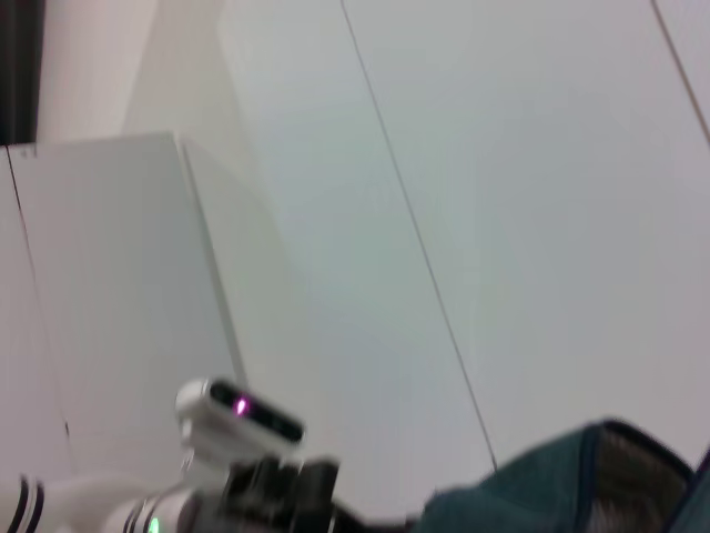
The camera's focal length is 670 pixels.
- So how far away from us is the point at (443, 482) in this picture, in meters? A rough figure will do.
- 0.84 m
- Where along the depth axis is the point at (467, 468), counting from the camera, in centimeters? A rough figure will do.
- 80 cm
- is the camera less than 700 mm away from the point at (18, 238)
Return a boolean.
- false
